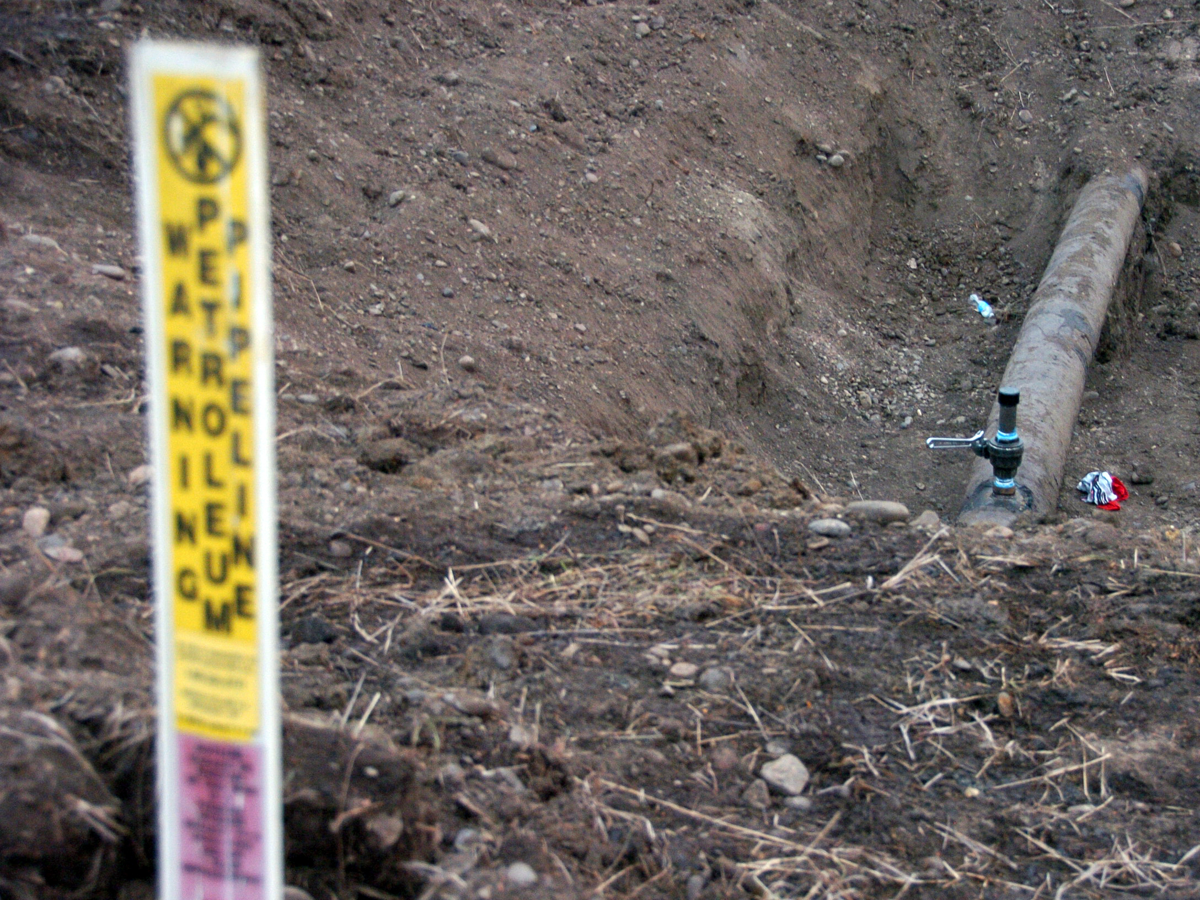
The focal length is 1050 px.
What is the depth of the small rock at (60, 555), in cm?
235.7
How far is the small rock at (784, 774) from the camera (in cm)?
213.5
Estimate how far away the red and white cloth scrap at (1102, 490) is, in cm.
534.0
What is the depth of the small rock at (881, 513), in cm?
297.3
